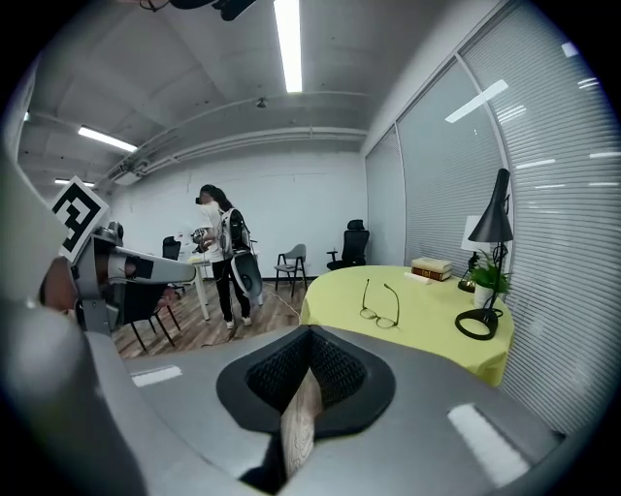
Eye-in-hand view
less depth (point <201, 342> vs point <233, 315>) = Point <201, 342>.
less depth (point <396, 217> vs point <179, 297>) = Point <396, 217>.
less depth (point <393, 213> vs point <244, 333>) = Point <244, 333>.
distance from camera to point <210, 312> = 1.72m.
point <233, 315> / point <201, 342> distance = 0.55m.
